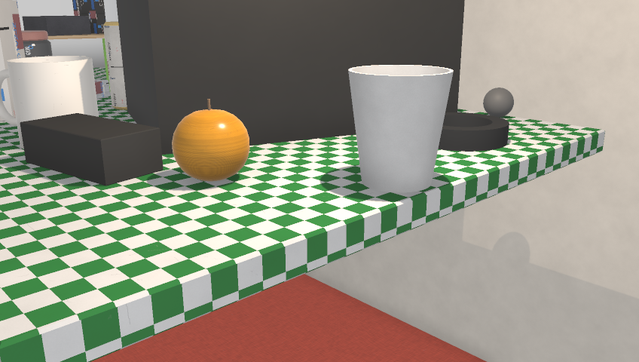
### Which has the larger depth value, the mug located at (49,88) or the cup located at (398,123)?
The mug is the more distant one.

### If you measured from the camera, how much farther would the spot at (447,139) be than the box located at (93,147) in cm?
Looks like 12.4 cm.

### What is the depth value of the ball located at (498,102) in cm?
I'd estimate 81.9 cm.

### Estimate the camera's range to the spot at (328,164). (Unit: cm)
About 60.1 cm.

